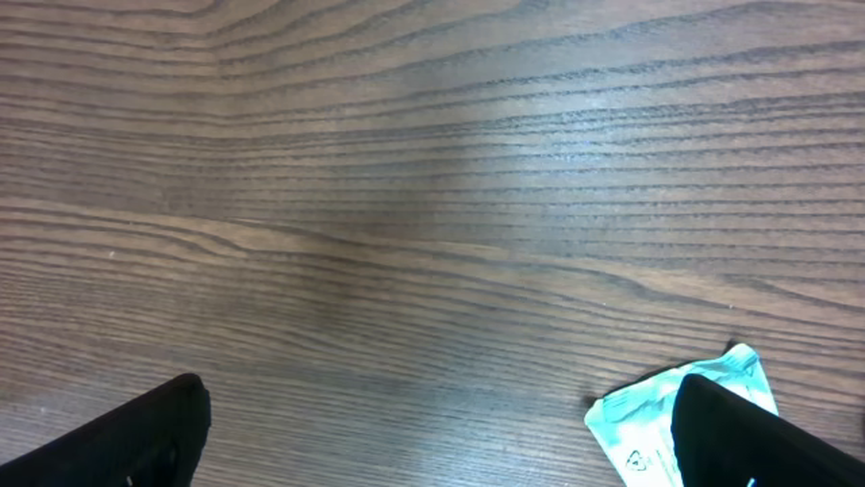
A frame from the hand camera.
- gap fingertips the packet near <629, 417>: 158 mm
